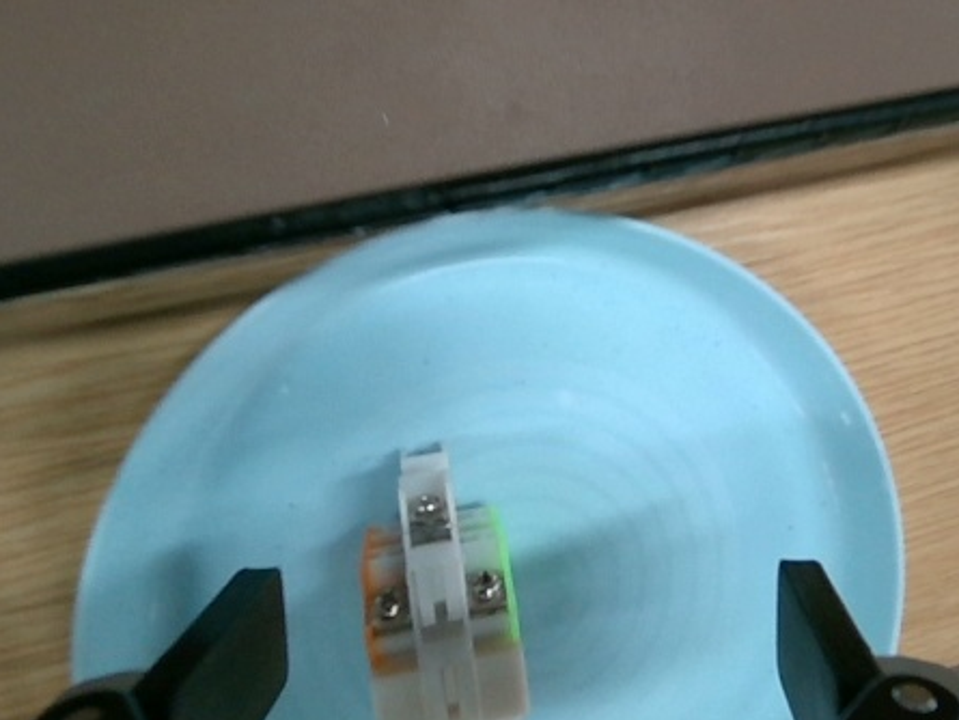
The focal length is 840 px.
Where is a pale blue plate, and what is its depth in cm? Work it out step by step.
Location: (664, 436)
Edge pixels: (110, 493), (893, 493)
Apparent span = 893 - 110 = 783 px
Actual span: about 18.1 cm
Depth = focal length * actual span / apparent span = 840 * 18.1 / 783 = 19.4 cm
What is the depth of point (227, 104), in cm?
33.2
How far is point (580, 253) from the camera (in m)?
0.196
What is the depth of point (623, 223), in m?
0.191
